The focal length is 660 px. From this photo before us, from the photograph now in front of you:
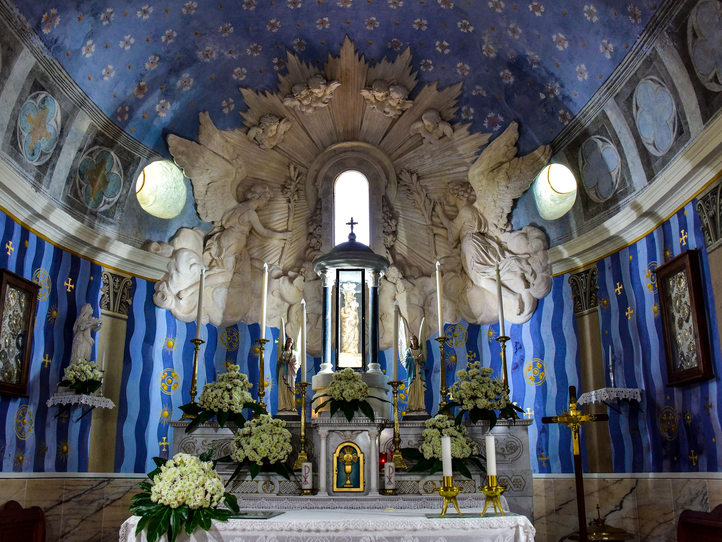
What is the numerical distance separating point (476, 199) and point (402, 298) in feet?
7.44

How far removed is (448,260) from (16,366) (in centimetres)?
727

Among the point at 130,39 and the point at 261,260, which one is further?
the point at 261,260

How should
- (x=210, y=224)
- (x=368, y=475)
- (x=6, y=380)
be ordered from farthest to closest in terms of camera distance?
1. (x=210, y=224)
2. (x=6, y=380)
3. (x=368, y=475)

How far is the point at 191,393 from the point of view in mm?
7480

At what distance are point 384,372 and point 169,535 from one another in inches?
220

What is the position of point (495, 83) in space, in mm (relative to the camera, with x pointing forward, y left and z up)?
(11638, -2337, 3264)

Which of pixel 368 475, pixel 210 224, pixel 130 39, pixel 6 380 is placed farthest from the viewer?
pixel 210 224

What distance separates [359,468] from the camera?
665 cm

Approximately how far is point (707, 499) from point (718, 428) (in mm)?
828

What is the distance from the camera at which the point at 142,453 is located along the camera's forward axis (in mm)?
10390

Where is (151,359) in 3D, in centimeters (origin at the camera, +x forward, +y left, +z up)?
(1084, 344, -145)

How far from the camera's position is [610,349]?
1004 cm

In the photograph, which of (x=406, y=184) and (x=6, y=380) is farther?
(x=406, y=184)

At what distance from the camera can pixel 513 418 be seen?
732 cm

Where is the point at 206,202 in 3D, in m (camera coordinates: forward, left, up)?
(11.97, 2.79, 1.25)

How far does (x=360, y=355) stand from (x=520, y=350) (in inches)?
129

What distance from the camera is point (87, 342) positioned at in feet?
32.1

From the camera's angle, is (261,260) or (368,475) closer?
(368,475)

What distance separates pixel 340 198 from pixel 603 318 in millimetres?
5333

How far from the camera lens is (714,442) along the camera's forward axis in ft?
25.2

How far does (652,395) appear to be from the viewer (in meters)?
9.10

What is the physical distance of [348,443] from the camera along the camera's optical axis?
6.69 metres
